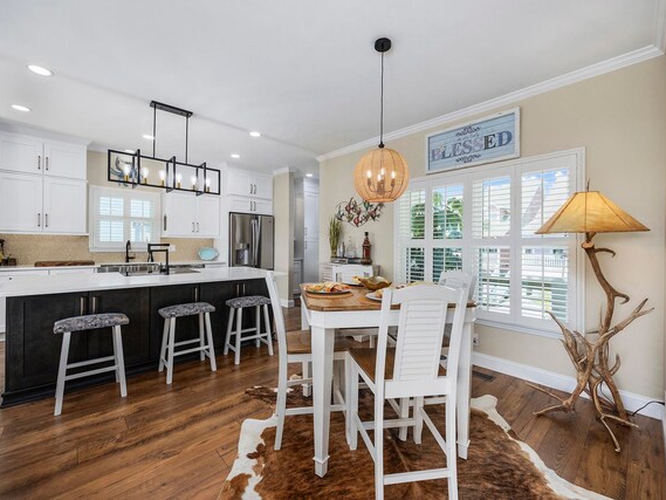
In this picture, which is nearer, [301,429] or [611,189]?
[301,429]

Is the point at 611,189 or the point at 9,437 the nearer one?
the point at 9,437

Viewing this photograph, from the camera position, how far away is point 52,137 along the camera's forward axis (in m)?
4.25

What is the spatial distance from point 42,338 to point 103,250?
277 centimetres

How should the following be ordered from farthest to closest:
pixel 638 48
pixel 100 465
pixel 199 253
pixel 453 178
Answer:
pixel 199 253, pixel 453 178, pixel 638 48, pixel 100 465

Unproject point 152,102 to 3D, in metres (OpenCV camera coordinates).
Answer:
(-1.83, -1.50, 3.22)

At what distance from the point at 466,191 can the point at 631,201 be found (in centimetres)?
132

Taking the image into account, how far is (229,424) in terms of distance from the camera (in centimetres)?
219

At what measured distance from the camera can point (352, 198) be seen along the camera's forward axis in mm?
4711

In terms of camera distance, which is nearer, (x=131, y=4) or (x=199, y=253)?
(x=131, y=4)

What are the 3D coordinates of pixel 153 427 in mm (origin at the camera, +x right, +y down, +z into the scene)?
(-1207, 1198, 2139)

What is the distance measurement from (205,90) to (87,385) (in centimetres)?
284

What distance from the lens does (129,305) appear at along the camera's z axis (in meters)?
3.01

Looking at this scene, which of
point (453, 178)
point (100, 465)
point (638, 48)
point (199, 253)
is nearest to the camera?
point (100, 465)

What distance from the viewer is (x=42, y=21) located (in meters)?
2.12

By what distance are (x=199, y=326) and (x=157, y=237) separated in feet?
9.21

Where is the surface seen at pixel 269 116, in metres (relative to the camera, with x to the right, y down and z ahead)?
(-0.72, -1.53, 3.63)

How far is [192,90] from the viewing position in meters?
3.03

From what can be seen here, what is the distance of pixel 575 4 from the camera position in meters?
1.95

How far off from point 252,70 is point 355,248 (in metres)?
2.69

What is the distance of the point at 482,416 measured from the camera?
7.62 feet

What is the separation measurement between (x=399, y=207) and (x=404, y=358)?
9.08 feet

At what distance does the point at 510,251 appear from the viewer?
306 centimetres
